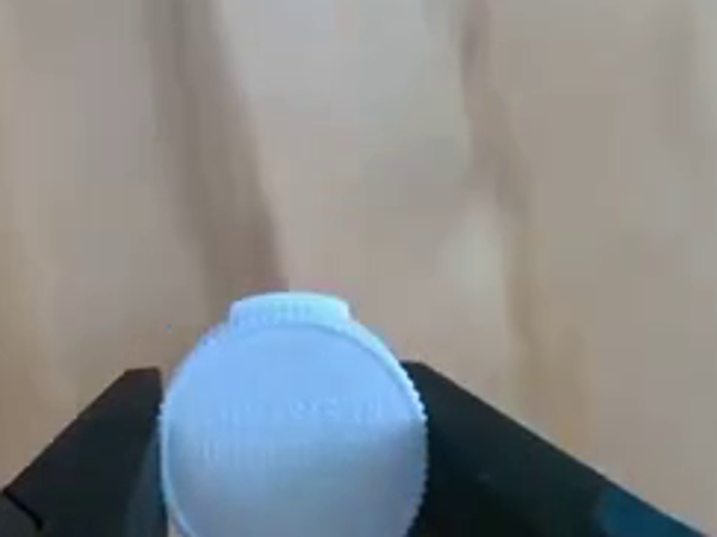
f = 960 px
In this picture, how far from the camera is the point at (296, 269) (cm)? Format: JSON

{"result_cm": 16.9}

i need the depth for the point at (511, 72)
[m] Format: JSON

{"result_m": 0.173}

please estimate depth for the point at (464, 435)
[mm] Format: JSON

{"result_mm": 89}

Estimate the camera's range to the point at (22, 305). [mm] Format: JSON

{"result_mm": 167}

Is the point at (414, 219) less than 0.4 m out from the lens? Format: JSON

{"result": true}

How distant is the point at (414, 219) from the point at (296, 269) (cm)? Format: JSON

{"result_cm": 2.2}

